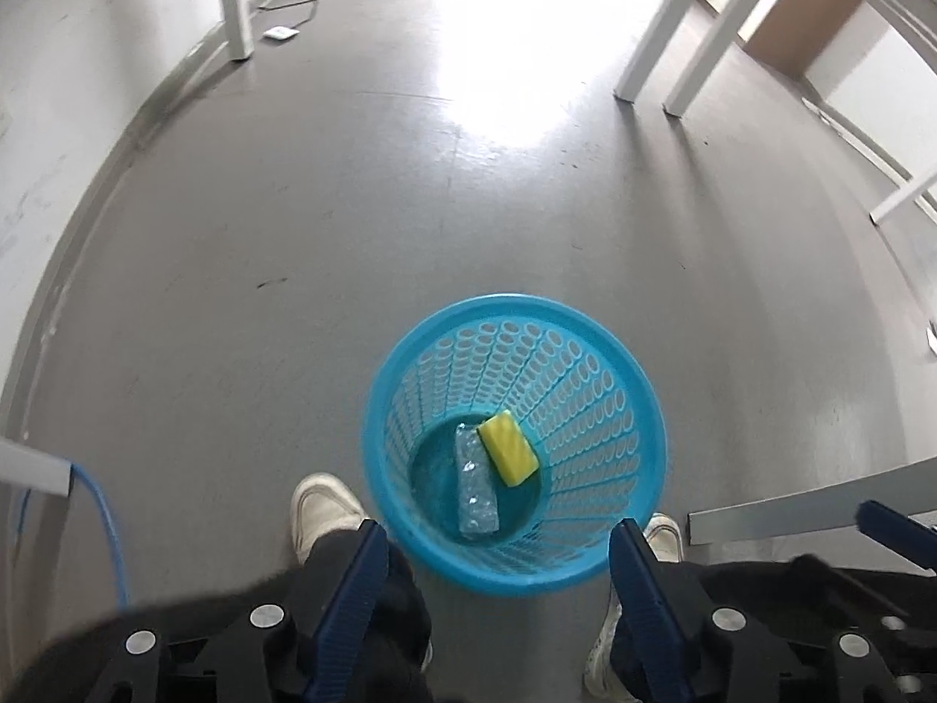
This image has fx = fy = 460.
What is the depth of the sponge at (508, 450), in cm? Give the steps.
Real span ~ 9.1 cm
Opposite edges: (490, 418), (525, 480)
Apparent span = sqrt((525 - 490)**2 + (480 - 418)**2) = 71 px
Depth = focal length * real span / apparent span = 460 * 9.1 / 71 = 59.0 cm
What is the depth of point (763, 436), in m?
0.713
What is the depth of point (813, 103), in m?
1.376
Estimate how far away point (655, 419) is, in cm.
39.9
